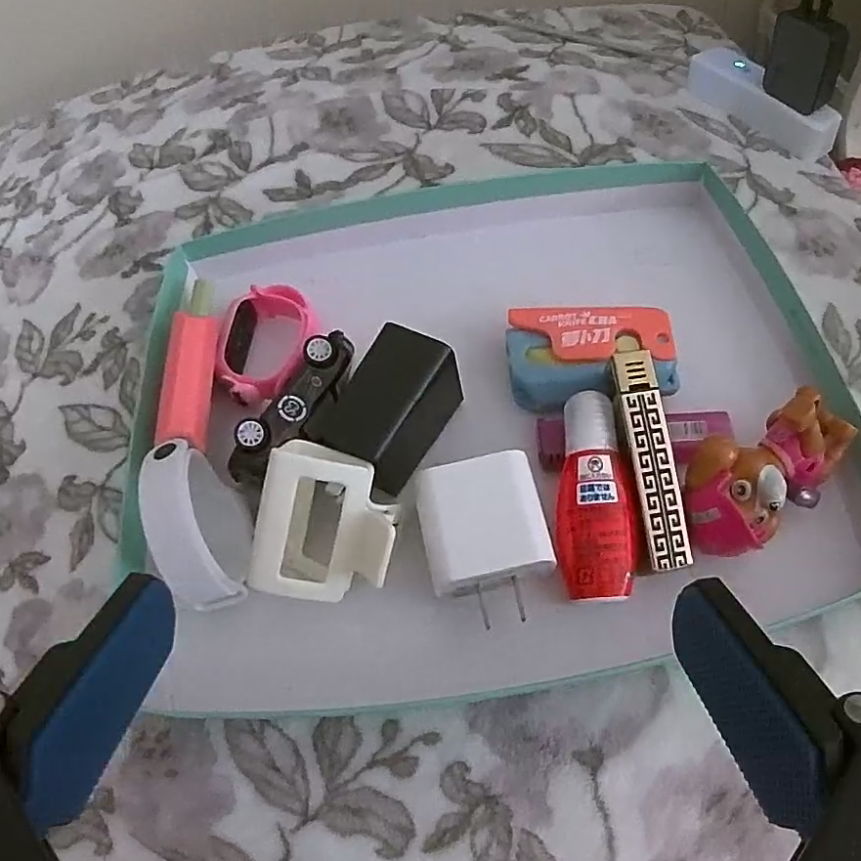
> If pixel size alone were used to judge real size, would that method overestimate or underestimate the black adapter at (810, 57) relative to the toy pup at (758, 485)?
A. underestimate B. overestimate
A.
> For a narrow frame that holds only half the photo, left or right, which half should go in so the black toy car at (291, 408) is included?
A. right B. left
B.
> With x counting up from the image's left edge, would assigning the toy pup at (758, 485)'s x to the black toy car at (291, 408) by mistake give an x that is too large or too small?
A. too large B. too small
A.
